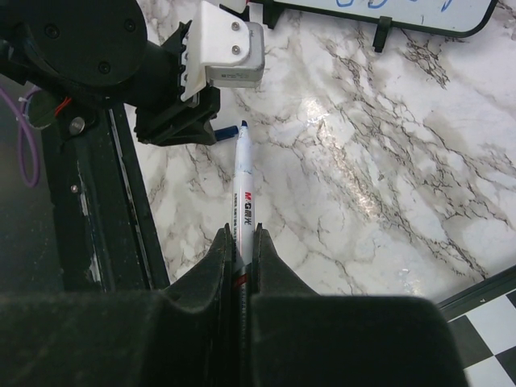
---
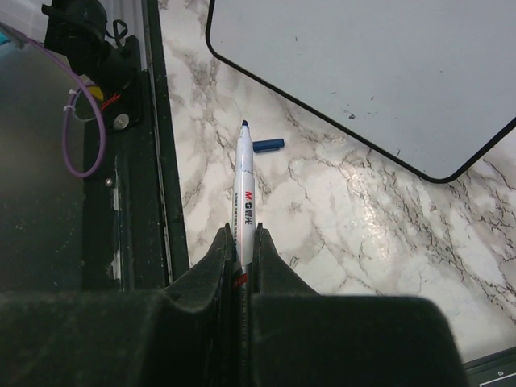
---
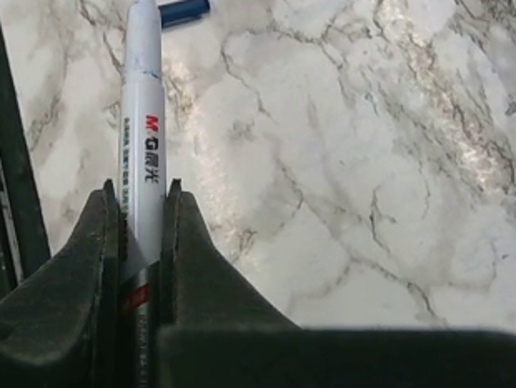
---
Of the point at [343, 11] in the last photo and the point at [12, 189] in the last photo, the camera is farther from the point at [12, 189] in the last photo.
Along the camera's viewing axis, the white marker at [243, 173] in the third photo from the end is 143 millimetres out.
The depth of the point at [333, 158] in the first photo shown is 357 millimetres.
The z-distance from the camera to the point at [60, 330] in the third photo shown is 73 millimetres.
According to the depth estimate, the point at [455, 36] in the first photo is 322 millimetres from the camera.
